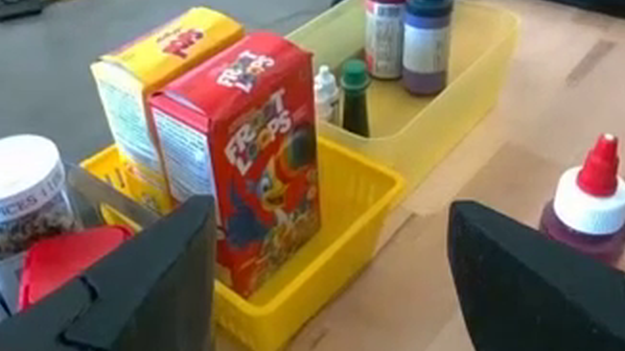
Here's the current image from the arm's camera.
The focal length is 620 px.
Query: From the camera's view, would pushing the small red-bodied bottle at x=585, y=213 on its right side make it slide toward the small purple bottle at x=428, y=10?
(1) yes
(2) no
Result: (1) yes
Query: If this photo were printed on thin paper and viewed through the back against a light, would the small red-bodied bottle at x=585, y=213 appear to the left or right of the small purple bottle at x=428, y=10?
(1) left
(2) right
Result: (1) left
